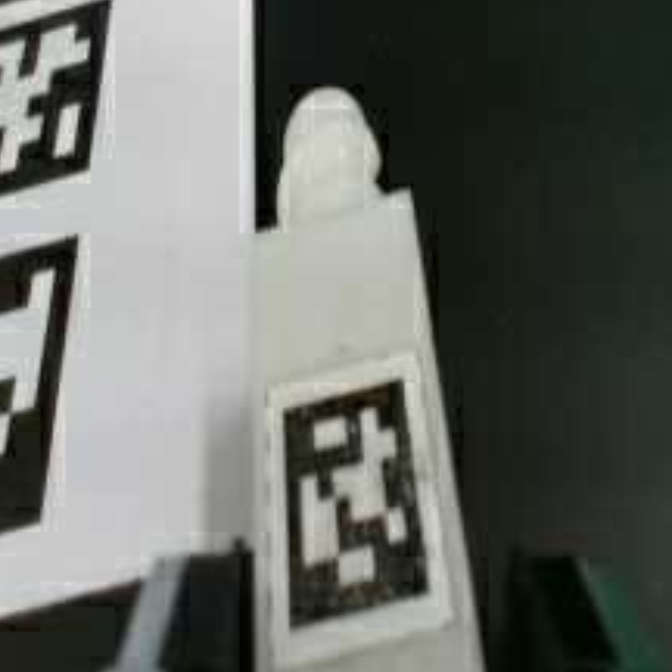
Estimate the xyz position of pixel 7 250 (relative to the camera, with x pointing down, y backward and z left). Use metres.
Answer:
(-0.014, -0.141, 0.093)

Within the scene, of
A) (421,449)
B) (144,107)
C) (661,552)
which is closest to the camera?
(421,449)

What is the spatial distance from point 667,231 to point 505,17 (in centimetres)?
5.7

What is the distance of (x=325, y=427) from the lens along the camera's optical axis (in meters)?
0.077

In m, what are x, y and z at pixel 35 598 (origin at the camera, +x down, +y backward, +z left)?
(0.032, -0.108, 0.065)

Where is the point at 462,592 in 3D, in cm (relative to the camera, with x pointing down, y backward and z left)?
(2.0, -6.7, -1.7)

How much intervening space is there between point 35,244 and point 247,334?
6.7 centimetres

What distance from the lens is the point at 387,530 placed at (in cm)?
7.1

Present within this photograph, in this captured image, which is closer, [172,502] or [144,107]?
[172,502]

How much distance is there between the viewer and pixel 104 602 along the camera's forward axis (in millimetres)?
105

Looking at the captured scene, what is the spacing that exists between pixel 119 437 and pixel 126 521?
1.3 centimetres

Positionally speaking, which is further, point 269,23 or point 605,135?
point 269,23

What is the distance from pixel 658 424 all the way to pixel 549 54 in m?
0.067

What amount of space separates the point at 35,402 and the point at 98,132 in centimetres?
5.3

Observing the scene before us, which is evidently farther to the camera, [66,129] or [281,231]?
[66,129]

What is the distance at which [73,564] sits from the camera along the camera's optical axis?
0.358 feet

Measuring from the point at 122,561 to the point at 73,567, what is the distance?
0.037 feet

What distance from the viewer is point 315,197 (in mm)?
102

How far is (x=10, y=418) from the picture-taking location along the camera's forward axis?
0.123 metres

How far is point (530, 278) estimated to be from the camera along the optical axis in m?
0.118

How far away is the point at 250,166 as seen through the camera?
140 millimetres

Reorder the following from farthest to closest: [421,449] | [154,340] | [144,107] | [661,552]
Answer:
[144,107] > [154,340] > [661,552] > [421,449]

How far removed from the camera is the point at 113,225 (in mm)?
139
